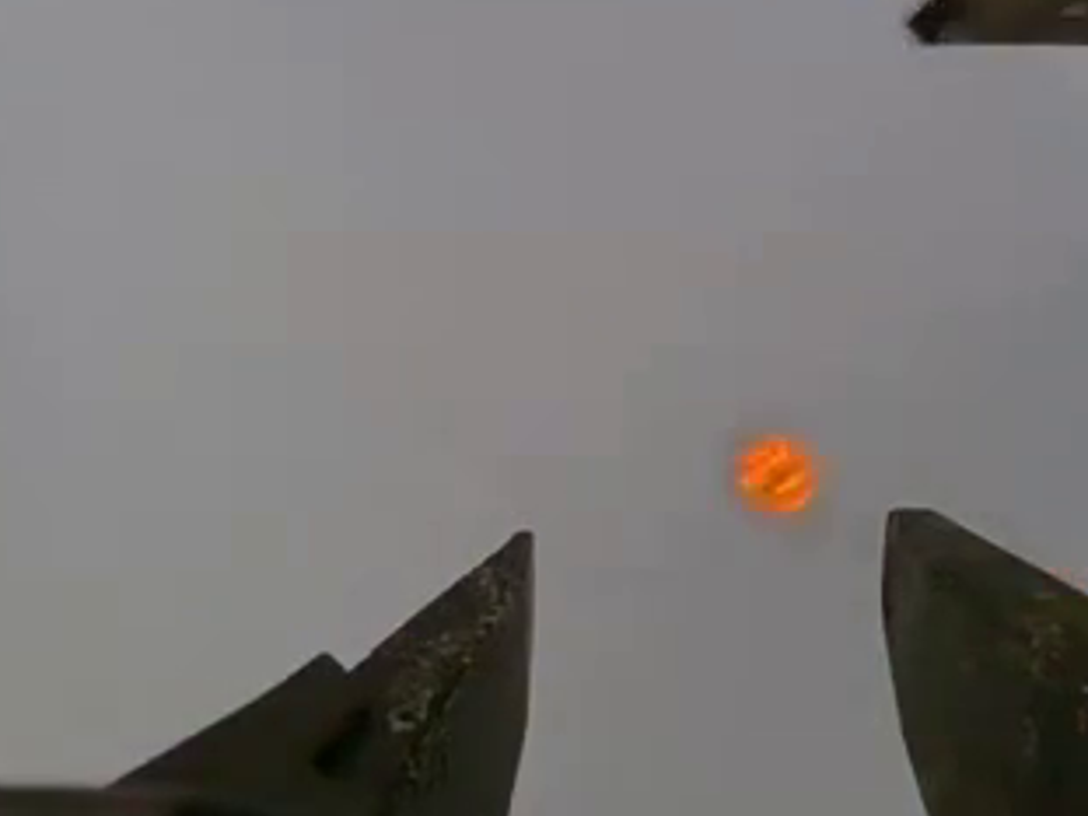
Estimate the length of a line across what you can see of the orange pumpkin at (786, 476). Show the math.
Actual size ≈ 2.9 cm
Edge pixels: (732, 476), (820, 476)
Size in pixels = 820 − 732 = 88 px
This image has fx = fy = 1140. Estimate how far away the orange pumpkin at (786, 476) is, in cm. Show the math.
Distance = focal length × actual size ÷ size in pixels = 1140 × 2.9 ÷ 88 = 37.6 cm
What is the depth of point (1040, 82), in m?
0.492
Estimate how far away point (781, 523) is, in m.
0.350
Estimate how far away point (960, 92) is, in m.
0.475
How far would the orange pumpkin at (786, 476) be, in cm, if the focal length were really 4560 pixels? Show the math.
Distance = focal length × actual size ÷ size in pixels = 4560 × 2.9 ÷ 88 = 150.3 cm
